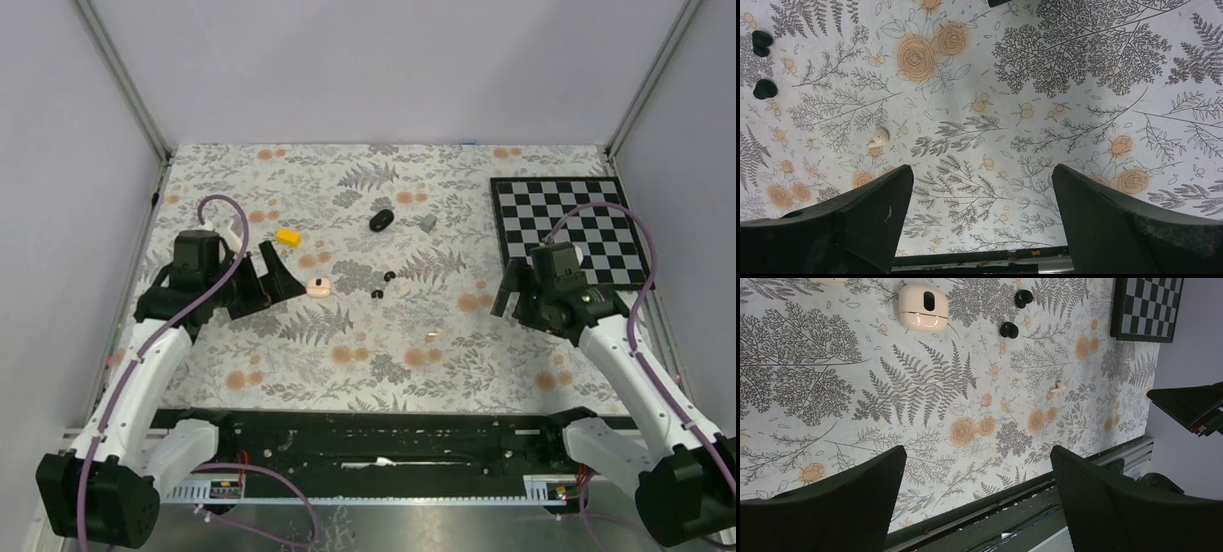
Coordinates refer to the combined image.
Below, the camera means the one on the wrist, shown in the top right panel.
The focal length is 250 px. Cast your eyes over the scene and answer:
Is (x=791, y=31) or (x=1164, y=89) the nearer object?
(x=1164, y=89)

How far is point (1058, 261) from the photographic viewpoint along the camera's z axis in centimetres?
29.1

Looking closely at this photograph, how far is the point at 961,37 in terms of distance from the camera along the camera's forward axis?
8.95 inches

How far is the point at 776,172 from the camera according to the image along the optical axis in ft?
1.079

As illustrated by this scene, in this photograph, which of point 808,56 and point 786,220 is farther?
point 808,56

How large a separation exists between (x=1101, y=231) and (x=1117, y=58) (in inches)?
6.76

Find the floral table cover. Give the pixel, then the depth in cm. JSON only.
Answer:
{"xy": [1081, 85], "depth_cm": 22.0}

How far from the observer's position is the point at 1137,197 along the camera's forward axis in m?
0.242

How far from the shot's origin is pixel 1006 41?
0.220 m

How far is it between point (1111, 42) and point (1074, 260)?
0.579 feet

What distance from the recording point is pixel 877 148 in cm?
28.5

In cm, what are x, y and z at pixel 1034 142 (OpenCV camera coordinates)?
(5.1, 0.3, 24.5)

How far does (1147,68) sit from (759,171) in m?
0.477

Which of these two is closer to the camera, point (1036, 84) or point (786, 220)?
point (786, 220)

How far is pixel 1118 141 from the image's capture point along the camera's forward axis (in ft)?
0.751

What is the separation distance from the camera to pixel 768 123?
0.306 meters

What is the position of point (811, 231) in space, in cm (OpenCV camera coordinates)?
(-4.5, 2.4, 6.4)

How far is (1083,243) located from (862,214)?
0.090 meters
